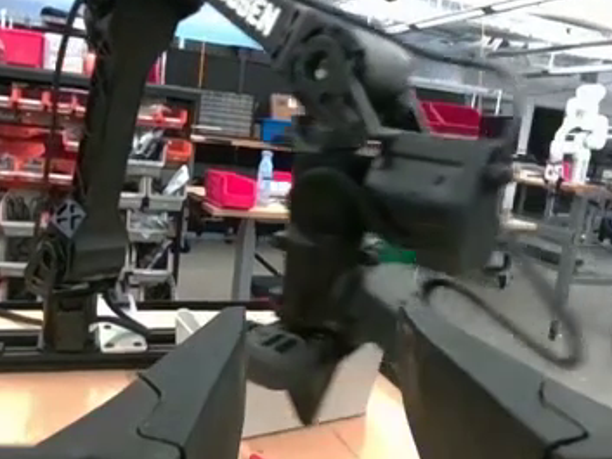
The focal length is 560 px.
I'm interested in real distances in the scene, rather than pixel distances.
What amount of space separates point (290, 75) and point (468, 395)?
310 millimetres

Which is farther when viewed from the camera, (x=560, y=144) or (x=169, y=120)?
(x=560, y=144)

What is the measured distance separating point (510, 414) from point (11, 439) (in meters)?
0.492

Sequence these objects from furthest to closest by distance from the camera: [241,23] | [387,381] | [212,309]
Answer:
[212,309] > [387,381] > [241,23]

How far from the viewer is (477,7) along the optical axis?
541.2 centimetres

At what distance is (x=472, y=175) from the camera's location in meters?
0.314

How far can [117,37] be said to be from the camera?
18.79 inches

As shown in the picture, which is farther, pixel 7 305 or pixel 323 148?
pixel 7 305

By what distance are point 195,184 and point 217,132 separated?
47.20 inches

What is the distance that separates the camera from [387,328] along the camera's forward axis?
1.202 ft

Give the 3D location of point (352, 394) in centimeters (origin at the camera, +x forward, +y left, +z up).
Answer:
(56.2, -4.6, -16.4)

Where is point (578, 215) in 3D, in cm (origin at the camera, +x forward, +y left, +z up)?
(354.3, -165.8, 8.4)

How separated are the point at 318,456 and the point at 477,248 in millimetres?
266

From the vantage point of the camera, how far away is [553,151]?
3.522 m

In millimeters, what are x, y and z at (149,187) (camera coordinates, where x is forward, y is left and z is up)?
(2182, 621, 164)

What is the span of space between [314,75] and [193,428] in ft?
1.029

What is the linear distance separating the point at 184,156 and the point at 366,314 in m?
1.962

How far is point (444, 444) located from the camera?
3.28 inches

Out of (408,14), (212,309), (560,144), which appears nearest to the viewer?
(212,309)

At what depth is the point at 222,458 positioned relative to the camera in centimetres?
7.8

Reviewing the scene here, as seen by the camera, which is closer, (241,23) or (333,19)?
(333,19)

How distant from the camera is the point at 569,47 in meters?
5.679

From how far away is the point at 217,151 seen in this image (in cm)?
382.8
